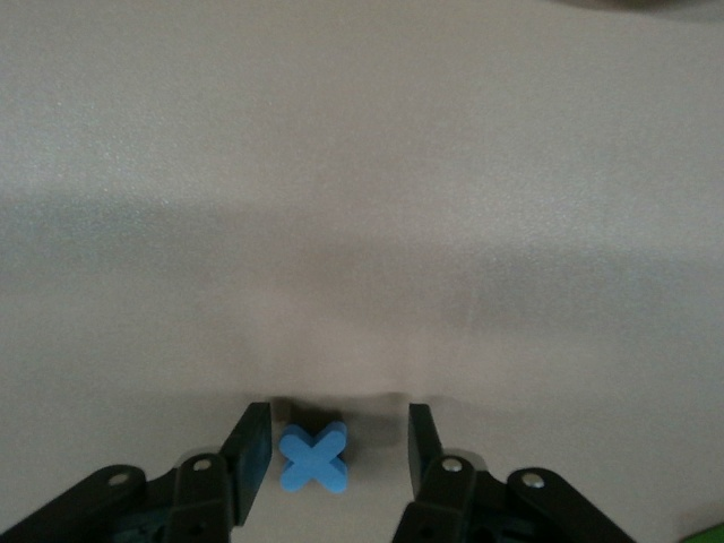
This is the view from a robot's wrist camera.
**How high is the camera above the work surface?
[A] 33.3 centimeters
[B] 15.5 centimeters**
[B]

